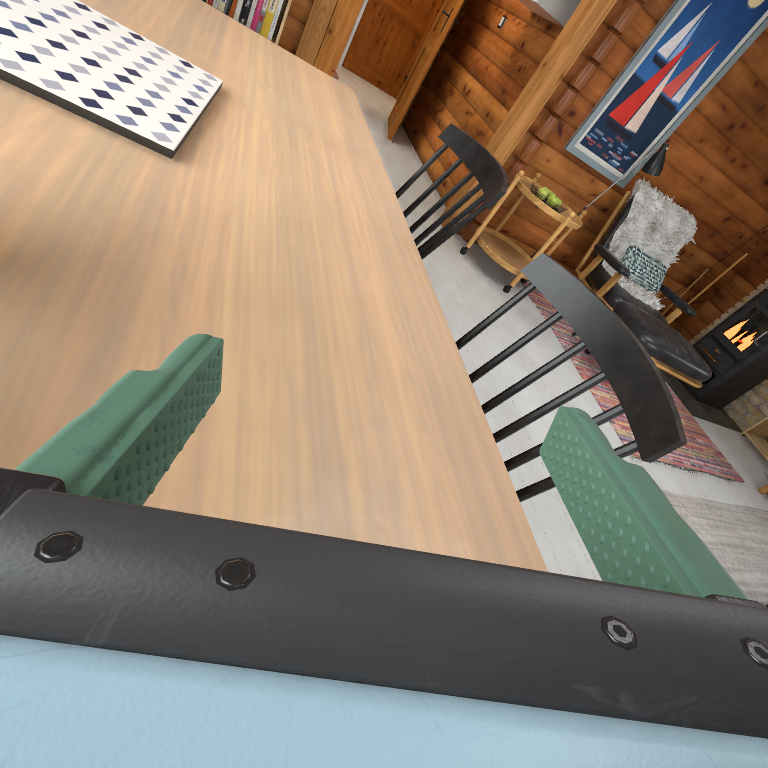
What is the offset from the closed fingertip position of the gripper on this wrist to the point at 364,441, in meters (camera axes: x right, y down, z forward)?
(-0.019, 0.044, 0.238)

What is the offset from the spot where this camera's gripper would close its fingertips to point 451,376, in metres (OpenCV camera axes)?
(0.076, -0.014, 0.381)

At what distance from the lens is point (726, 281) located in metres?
4.261

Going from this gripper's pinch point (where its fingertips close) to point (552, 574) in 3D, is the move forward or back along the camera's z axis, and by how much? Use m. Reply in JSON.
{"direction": "back", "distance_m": 0.085}

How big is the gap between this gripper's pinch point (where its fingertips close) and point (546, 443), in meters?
0.055

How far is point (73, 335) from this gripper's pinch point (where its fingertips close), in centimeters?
27.6

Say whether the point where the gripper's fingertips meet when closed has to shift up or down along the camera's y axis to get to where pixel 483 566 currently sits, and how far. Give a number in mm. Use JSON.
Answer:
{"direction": "down", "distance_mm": 21}

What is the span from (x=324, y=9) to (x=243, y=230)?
2479 mm

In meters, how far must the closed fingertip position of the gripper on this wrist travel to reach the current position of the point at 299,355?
0.283

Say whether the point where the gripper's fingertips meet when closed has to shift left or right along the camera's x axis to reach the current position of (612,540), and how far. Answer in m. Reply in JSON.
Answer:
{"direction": "right", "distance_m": 0.054}

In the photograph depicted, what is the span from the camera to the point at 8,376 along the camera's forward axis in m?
0.276

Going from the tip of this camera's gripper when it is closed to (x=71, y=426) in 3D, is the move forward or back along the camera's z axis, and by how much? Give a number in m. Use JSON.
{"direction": "back", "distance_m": 0.061}

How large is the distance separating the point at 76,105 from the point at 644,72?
3.380m

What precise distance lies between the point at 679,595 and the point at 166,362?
0.122 metres

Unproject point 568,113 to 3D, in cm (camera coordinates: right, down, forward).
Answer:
(117.0, -171.5, 289.7)

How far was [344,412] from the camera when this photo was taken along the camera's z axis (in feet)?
1.320

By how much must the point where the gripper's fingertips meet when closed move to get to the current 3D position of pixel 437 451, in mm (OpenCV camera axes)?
(48, 59, 278)

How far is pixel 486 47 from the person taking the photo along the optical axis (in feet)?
12.181

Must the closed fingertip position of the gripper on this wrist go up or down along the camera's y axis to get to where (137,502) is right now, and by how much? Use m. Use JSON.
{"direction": "down", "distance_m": 0.021}

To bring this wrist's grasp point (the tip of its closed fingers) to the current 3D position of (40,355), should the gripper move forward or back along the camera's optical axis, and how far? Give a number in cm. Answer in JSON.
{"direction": "forward", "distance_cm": 14.2}
